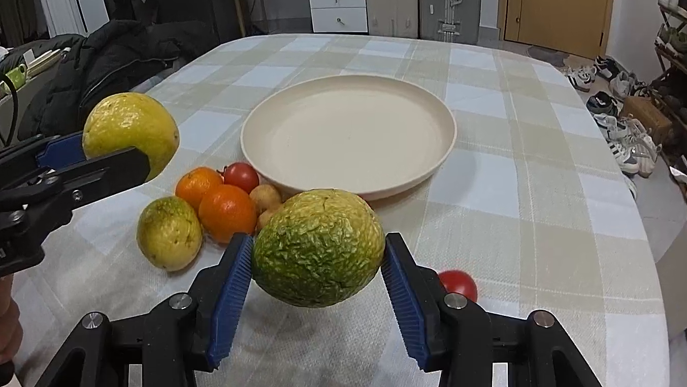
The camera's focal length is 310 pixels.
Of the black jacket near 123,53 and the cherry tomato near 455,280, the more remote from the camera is the black jacket.
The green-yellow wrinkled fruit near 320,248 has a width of 4.1 cm.
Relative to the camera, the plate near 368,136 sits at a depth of 29.3 cm.
